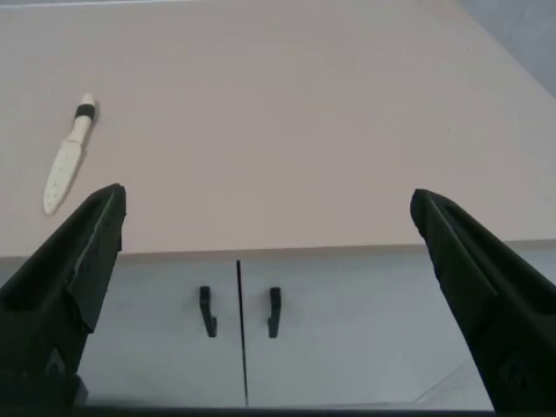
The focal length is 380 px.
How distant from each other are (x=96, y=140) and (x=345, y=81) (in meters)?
0.352

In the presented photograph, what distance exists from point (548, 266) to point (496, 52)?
0.363m

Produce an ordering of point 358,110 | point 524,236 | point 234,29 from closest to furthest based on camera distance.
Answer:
point 524,236 < point 358,110 < point 234,29

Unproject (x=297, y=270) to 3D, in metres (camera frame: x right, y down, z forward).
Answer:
(0.019, 0.066, 0.408)

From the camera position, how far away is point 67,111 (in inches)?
18.71

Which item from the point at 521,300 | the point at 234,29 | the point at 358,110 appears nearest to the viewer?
the point at 521,300

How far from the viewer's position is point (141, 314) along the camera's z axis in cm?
46.6

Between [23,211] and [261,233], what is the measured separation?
0.243 metres

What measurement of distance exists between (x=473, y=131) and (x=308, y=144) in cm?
20.0

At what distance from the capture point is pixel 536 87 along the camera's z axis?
54.4 cm

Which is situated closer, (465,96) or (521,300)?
(521,300)

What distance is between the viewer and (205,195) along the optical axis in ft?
1.298

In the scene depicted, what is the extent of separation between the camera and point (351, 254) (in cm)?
36.8

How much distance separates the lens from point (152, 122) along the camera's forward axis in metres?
0.473

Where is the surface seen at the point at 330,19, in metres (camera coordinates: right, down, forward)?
(0.095, -0.347, 0.704)

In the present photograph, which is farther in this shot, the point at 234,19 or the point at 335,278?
the point at 234,19

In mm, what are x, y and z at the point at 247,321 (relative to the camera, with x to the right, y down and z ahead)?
(-41, 149, 499)

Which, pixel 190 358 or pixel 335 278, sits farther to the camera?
pixel 190 358

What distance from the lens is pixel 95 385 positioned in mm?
699

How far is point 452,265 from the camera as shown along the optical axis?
0.350 ft

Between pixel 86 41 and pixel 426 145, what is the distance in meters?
0.556

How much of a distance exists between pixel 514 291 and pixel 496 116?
48.6cm

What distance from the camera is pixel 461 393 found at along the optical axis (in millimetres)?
789
